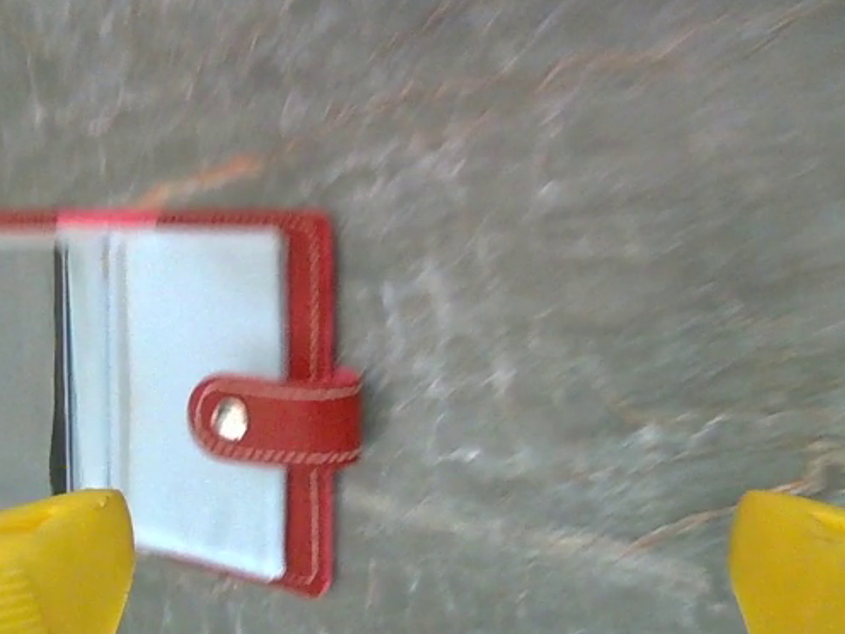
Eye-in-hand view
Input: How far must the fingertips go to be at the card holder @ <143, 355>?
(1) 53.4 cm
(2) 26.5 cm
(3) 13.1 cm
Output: (3) 13.1 cm
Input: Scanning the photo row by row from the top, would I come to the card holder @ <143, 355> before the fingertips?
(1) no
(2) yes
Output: (2) yes
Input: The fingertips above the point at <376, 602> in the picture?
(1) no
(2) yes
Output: (2) yes
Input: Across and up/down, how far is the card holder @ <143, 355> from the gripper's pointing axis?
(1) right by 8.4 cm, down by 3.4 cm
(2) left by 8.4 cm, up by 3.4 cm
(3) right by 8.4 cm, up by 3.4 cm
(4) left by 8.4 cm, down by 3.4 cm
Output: (4) left by 8.4 cm, down by 3.4 cm
